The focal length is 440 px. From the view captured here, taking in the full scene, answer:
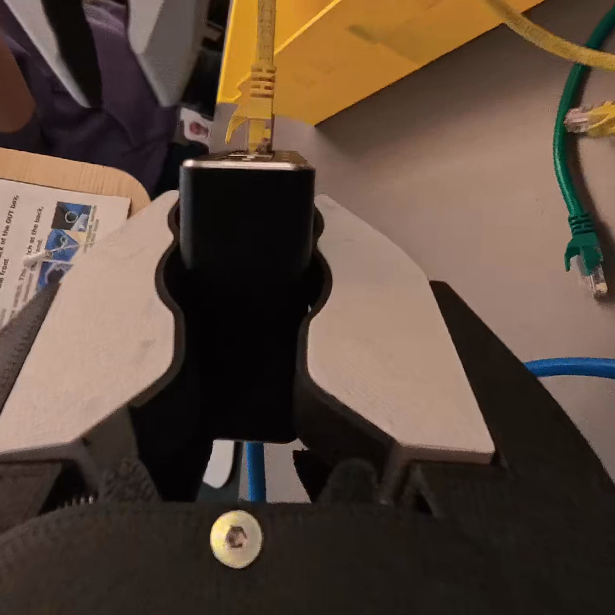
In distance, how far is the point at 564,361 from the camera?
0.657 feet

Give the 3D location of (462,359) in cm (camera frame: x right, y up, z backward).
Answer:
(2.5, -0.8, -8.3)

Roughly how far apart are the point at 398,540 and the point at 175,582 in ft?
0.081

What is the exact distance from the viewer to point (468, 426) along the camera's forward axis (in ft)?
0.241

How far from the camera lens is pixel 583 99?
0.781ft

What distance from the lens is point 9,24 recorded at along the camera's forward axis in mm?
514

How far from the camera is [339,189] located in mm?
382

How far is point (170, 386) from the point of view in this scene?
0.237 feet

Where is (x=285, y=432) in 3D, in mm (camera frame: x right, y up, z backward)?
(-6, -27, -109)

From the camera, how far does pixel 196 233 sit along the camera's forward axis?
87mm

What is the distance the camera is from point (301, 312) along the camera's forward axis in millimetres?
98

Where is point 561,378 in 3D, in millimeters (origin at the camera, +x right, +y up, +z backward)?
(118, -30, -239)

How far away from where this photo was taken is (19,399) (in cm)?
6.8
